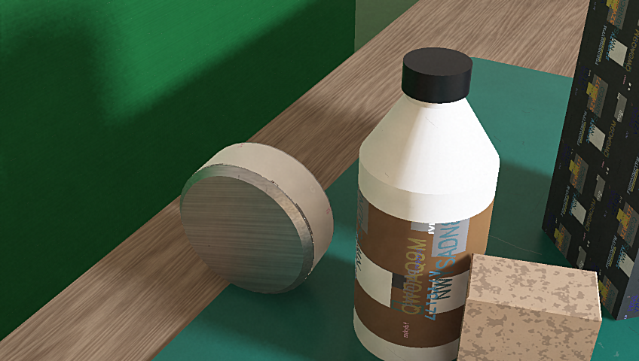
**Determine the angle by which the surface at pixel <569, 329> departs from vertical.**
0 degrees

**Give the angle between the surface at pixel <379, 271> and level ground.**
90 degrees

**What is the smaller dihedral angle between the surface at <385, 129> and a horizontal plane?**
58 degrees

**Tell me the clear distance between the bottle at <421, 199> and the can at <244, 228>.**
2.1 cm

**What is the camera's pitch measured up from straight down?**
56 degrees

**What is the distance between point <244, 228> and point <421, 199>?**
11.6 cm

